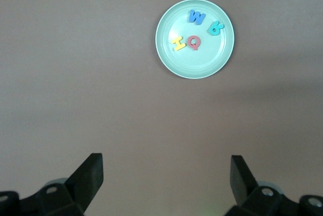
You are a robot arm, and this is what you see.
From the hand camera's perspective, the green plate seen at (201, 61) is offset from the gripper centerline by 8.5 centimeters up.
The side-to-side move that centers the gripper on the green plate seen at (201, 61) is 6.5 centimeters right.
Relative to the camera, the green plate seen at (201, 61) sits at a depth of 57.8 centimeters.
